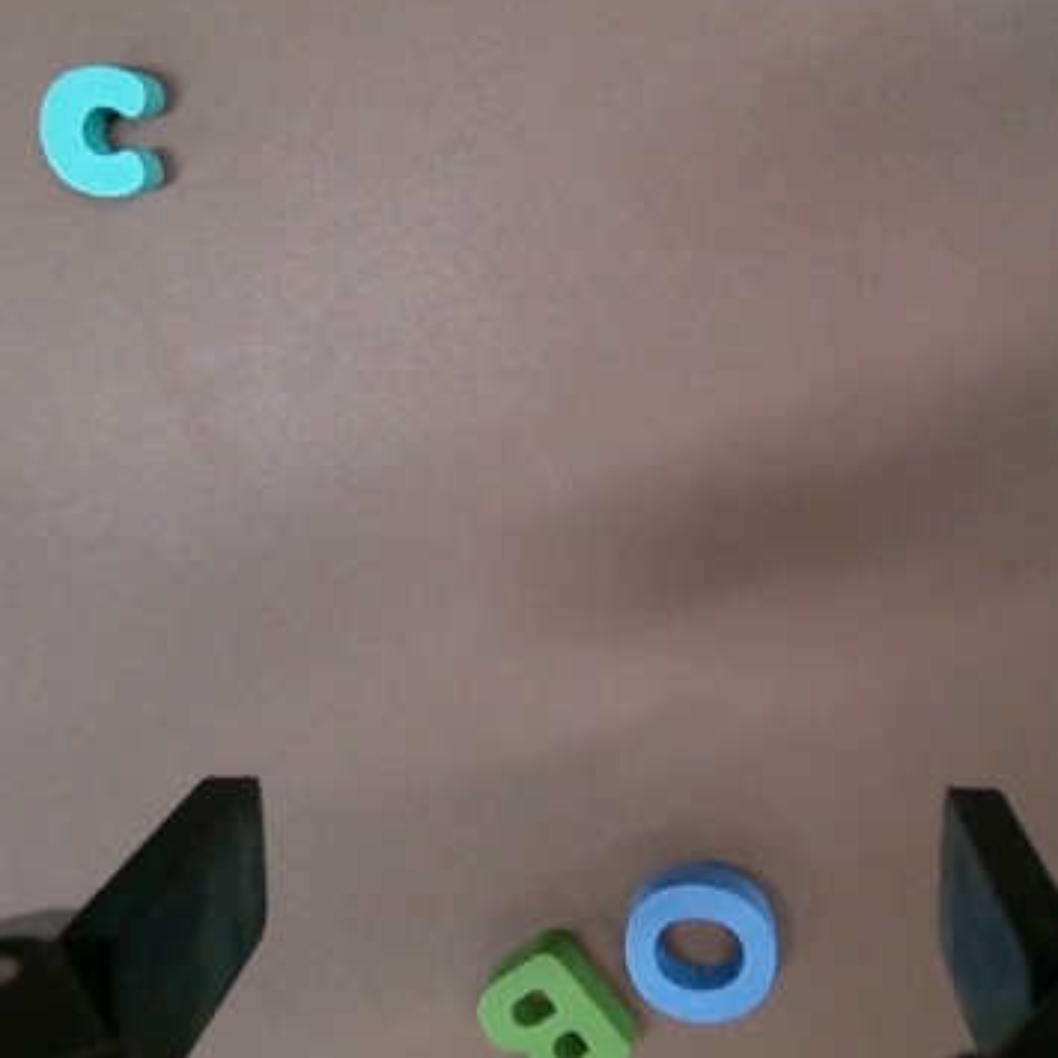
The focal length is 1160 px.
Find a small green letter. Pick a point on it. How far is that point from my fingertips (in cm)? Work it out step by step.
Where the fingertips would meet: at (604, 842), depth ≈ 16.4 cm
Small green letter: at (552, 1011), depth ≈ 25.0 cm
Forward = object depth − fingertip depth = 25.0 − 16.4 = 8.6 cm
Right of the fingertips ≈ -1.7 cm
Down from the fingertips ≈ 7.0 cm
Distance = √(forward² + right² + down²) = √(8.6² + (-1.7)² + 7.0²) = 11.2 cm
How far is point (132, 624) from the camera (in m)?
0.24
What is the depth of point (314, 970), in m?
0.26
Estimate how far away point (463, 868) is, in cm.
24.9
